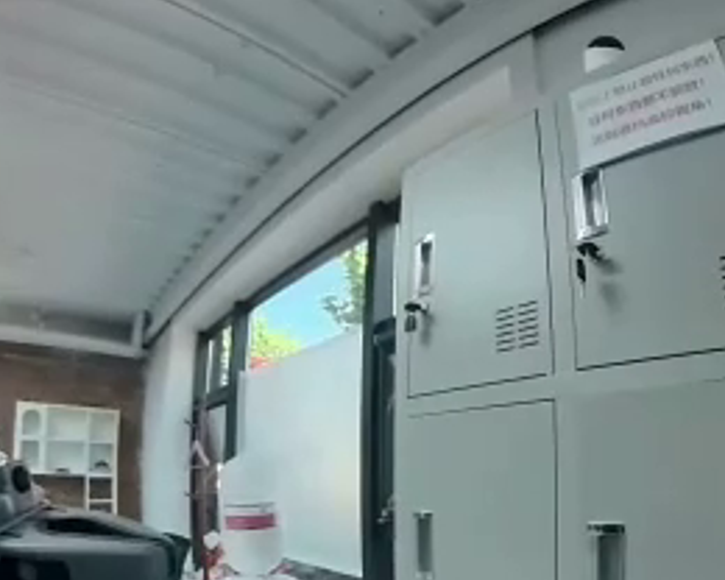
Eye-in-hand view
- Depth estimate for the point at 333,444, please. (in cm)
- About 212.6 centimetres from the camera.
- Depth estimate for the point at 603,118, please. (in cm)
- About 53.5 centimetres from the camera.
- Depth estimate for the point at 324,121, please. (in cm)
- About 220.2 centimetres from the camera.
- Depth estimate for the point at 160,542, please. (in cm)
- About 22.2 centimetres from the camera.
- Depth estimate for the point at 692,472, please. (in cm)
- About 30.1 centimetres from the camera.
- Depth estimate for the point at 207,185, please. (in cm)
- About 275.2 centimetres from the camera.
